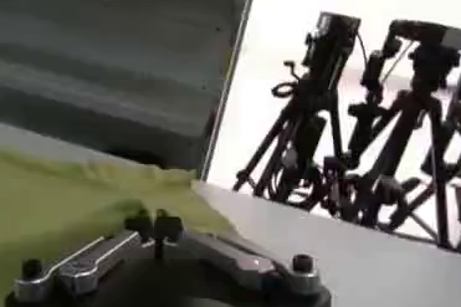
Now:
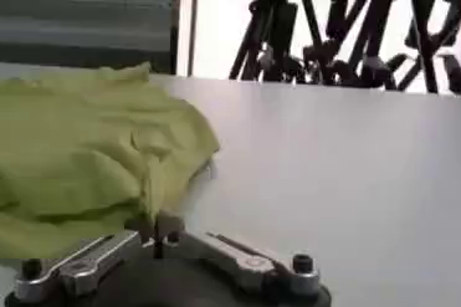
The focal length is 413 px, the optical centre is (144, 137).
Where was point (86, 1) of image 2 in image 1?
[126, 69]
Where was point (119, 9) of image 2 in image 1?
[157, 83]
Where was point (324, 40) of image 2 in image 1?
[345, 153]
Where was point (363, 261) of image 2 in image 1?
out of view
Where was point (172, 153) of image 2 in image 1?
hidden
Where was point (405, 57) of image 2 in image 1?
[419, 182]
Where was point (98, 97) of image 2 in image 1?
[148, 200]
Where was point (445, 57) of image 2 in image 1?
[457, 188]
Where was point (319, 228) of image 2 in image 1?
out of view
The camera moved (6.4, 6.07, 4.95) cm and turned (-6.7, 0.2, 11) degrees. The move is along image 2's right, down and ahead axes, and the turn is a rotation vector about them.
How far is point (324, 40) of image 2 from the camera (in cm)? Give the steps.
Match in image 1: (345, 153)
Lens distortion: small
Without the rotation = (345, 153) rotated by (6.7, -0.2, -11) degrees = (339, 66)
Disparity in y = 66 - 40 = 26 px
Pixels from centre = 66 - 137 = -71 px
Depth = (focal length * move down - pixels from centre * move ahead) / disparity = (413 * 6.07 - (-71) * 4.95) / 26 = (2506.91 - (-351.45)) / 26 = 2858.36 / 26 = 109.9 cm
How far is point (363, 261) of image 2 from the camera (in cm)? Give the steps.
Match in image 1: out of view, so can't triangulate
Depth by eye ~ 24.4 cm
